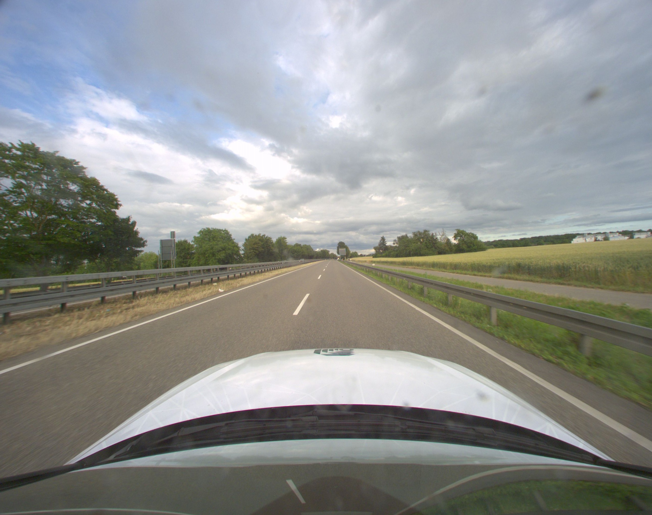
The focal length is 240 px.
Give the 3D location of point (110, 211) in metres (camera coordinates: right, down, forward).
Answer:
(-19.49, -3.93, 21.60)

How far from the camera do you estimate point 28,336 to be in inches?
193

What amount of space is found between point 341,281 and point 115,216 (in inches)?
800

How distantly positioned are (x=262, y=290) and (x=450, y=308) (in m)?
8.37

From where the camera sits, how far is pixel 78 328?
17.4 ft

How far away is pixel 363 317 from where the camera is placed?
6.16m

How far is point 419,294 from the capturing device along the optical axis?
31.6ft

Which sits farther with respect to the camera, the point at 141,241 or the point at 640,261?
the point at 141,241

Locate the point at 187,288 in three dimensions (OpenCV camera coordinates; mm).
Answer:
(-8186, 1829, 13987)

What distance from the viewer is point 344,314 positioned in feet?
21.6

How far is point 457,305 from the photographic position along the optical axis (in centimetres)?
741

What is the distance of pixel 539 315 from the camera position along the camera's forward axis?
13.7 ft

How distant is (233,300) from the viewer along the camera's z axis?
361 inches

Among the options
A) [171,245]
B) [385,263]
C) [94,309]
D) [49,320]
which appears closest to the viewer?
[49,320]

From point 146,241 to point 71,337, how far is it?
2614 centimetres

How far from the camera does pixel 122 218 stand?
23.3 meters

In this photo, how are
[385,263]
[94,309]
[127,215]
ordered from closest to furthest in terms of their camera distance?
1. [94,309]
2. [127,215]
3. [385,263]

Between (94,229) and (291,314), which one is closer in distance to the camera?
(291,314)

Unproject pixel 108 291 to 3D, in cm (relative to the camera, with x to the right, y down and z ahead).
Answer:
(-792, 125, 871)

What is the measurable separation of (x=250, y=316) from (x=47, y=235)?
22.8 meters

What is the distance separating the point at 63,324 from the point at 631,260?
68.4 ft

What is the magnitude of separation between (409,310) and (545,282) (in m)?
10.7

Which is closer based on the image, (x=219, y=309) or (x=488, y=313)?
(x=488, y=313)
